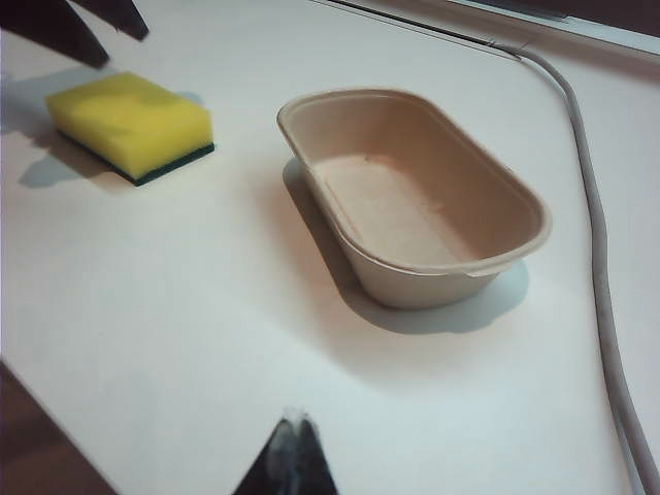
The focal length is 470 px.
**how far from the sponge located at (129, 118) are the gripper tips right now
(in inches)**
Close to 11.6in.

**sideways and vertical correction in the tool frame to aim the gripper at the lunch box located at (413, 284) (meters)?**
Shift 0.043m right and 0.049m down.

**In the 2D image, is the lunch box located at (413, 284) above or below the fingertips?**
The lunch box located at (413, 284) appears above the fingertips in the 2D image.

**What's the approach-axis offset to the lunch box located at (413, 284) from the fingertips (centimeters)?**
11.7cm or so.

